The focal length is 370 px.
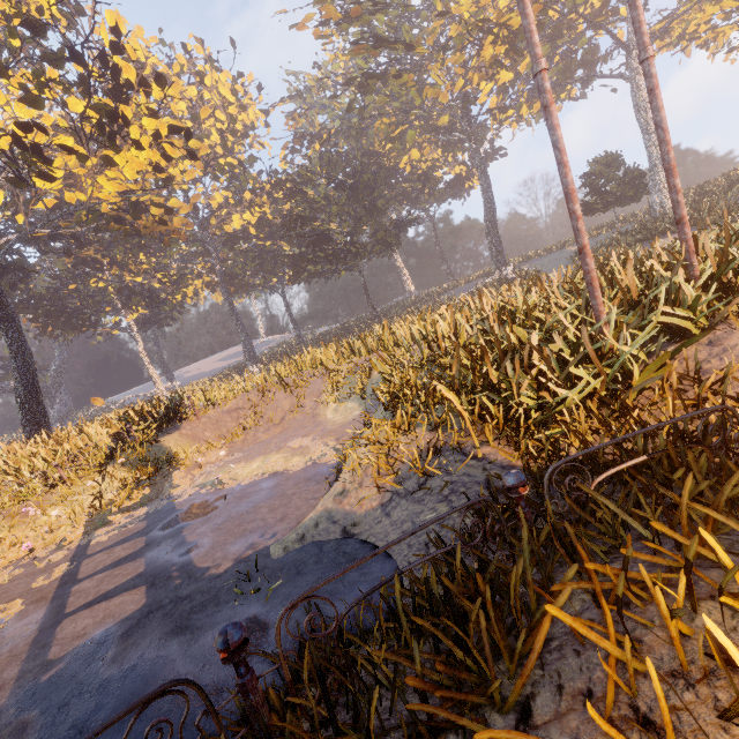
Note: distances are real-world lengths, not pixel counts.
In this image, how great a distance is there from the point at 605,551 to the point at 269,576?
4.12 meters

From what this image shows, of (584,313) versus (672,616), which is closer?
(672,616)

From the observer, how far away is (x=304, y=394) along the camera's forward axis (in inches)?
560

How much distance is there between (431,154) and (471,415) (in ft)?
159

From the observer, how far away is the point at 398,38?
1000 inches

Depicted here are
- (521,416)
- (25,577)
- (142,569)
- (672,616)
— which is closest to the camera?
(672,616)

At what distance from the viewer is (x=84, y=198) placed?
19.8 metres

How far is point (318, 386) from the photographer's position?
14.1 metres

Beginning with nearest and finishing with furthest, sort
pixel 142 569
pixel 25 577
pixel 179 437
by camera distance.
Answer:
1. pixel 142 569
2. pixel 25 577
3. pixel 179 437

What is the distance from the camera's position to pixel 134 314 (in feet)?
130

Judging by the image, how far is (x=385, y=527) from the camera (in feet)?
16.4

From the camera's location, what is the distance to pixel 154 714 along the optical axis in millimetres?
3324

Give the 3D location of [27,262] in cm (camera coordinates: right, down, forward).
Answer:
(-2531, -790, 2731)

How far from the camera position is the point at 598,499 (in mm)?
2354

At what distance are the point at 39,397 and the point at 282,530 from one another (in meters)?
21.2

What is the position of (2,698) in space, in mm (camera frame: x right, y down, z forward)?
(-4128, 3699, 4160)

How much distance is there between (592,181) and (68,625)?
3742 centimetres

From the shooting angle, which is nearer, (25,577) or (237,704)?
(237,704)

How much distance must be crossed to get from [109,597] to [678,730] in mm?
7134

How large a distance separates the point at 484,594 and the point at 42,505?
42.1 feet

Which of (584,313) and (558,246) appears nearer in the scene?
(584,313)

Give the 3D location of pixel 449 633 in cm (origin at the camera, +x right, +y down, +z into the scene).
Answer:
(40, 131, 184)

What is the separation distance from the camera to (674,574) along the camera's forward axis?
167 cm
